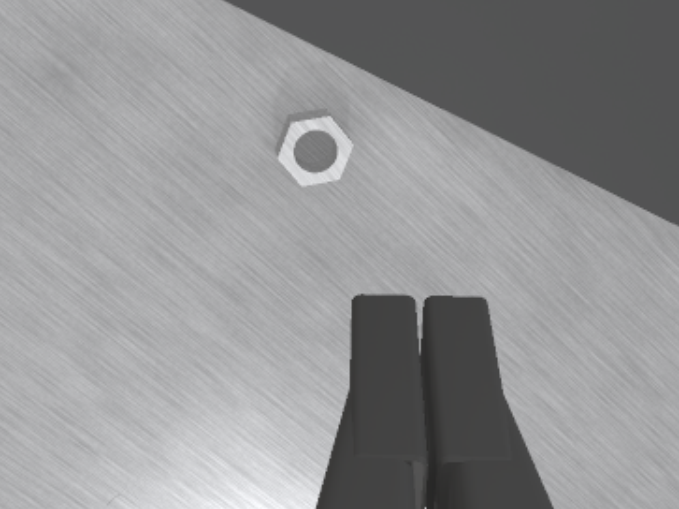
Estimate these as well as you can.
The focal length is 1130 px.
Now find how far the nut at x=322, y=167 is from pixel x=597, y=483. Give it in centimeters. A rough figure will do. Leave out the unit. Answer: 10
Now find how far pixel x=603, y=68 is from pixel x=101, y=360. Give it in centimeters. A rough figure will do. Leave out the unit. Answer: 12
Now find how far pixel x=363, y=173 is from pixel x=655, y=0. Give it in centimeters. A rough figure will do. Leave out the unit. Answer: 7
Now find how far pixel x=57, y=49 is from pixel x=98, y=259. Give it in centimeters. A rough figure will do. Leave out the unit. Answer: 4
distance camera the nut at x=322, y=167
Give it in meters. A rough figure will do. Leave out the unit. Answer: 0.22
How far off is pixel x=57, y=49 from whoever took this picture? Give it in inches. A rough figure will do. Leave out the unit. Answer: 8
